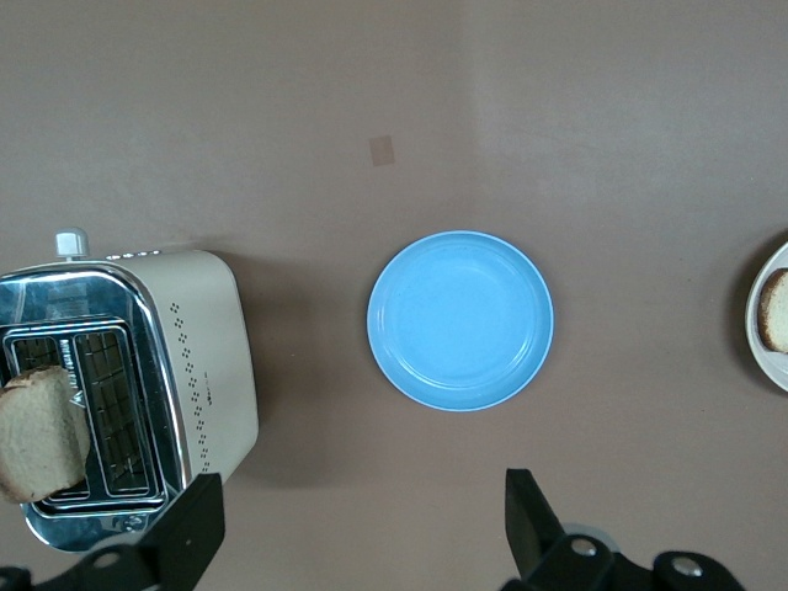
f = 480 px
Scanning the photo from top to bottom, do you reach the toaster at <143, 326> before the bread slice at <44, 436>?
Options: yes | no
yes
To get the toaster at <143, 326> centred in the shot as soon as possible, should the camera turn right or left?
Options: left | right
left
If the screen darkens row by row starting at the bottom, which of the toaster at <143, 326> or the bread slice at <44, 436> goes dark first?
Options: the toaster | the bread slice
the bread slice
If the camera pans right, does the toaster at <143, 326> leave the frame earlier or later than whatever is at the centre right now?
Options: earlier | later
earlier
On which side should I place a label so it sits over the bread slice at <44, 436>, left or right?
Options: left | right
left
